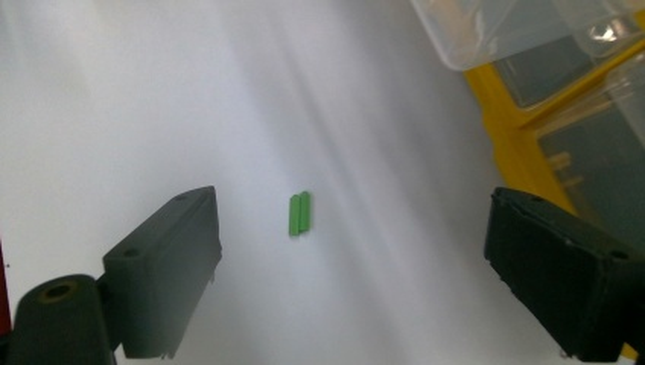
Camera distance of the surface at (107,177) (cm)? Number only.
21.6

The spot seen at (298,213) is less than 27 centimetres from camera, true?
Yes

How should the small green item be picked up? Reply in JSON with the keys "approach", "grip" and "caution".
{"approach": "from above, centred on the item", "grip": "close the jaws gently on its long sides", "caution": "it may be two separate pieces, so check that nothing is left behind"}

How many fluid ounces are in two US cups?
16 fluid ounces

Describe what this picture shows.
A dark gripper is open above a pale surface with a small green item on it, and a yellow-framed unit with clear plastic bins is at the upper right.

Please report the distance between the lens and the surface at (484,199). I need it in cm. Number only.
21.9

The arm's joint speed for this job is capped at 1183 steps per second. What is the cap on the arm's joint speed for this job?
1183 steps per second

How far into the scene is the surface at (425,40), counting from the camera (cm)? Number only.
24.9

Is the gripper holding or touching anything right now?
No, the gripper's jaws are open and nothing is held between them.

